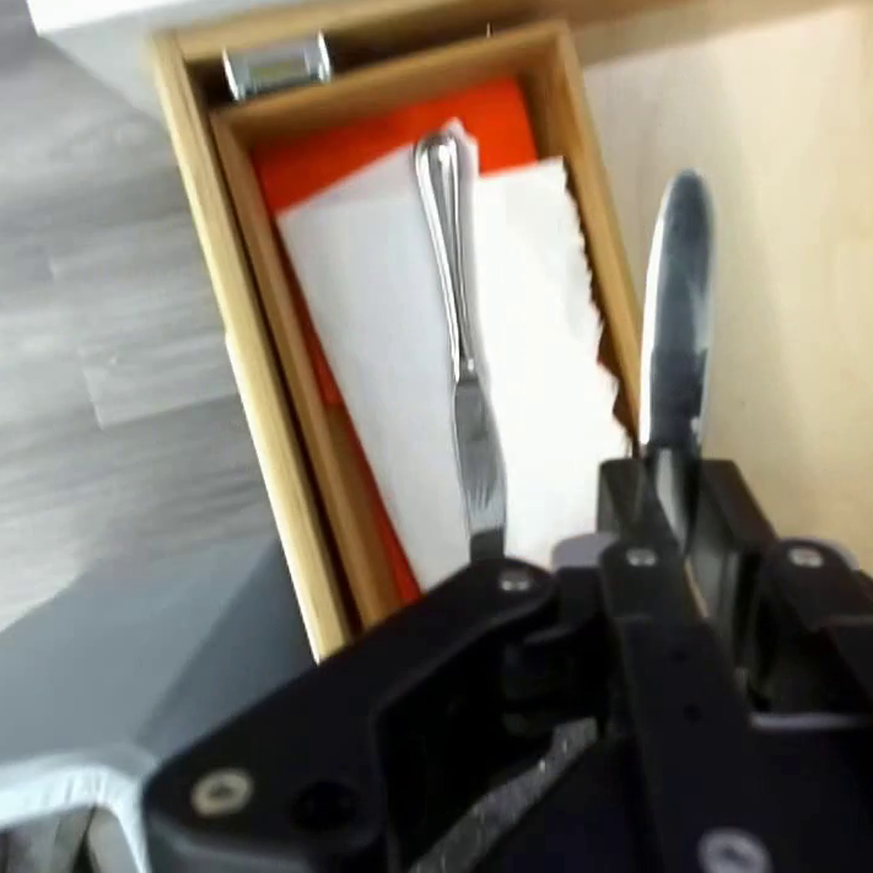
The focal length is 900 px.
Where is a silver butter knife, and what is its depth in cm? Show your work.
Position in the image: (678, 306)
Edges: (640, 358), (707, 363)
Size in pixels = √((707 - 640)² + (363 - 358)²) = 67 px
Physical size ≈ 1.2 cm
Depth = focal length · physical size / size in pixels = 900 · 1.2 / 67 = 16.1 cm
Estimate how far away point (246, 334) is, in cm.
36.3
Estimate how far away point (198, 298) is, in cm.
111.8
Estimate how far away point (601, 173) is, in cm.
38.6
